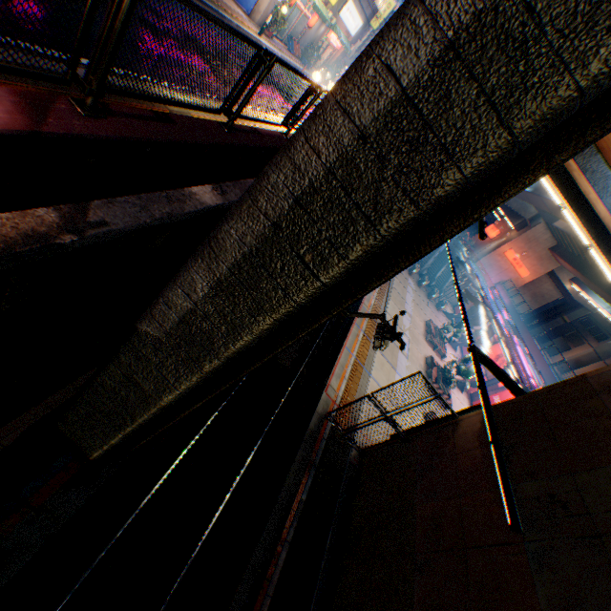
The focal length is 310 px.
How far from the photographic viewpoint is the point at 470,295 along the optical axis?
59.8ft

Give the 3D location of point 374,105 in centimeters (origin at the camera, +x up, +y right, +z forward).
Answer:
(160, 55, 244)

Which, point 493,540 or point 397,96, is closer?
point 397,96

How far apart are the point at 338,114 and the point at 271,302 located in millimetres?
1984

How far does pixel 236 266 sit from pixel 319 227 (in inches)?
44.1

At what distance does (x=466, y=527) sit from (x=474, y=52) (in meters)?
10.7

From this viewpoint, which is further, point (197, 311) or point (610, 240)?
point (610, 240)

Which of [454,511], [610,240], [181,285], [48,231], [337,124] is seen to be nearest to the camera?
[337,124]

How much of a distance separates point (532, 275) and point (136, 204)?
50.9 metres

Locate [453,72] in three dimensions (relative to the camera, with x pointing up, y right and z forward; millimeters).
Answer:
(1682, 1070, 2201)

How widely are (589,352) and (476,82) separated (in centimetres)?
6628

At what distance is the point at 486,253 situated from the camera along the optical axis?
1715 inches

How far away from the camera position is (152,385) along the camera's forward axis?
5086 mm

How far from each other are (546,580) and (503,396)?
931 inches

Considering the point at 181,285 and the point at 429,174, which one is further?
the point at 181,285

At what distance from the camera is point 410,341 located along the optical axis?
1051 inches

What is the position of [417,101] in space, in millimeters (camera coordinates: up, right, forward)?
(1562, 860, 2342)

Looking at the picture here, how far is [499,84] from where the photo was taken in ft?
7.05

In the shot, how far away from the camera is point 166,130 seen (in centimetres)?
384

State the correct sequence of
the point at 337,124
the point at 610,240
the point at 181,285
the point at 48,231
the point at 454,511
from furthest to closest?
the point at 610,240
the point at 454,511
the point at 181,285
the point at 48,231
the point at 337,124

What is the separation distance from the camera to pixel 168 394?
5.05m

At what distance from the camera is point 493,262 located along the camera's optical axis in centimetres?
4309

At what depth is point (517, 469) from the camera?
8781 mm
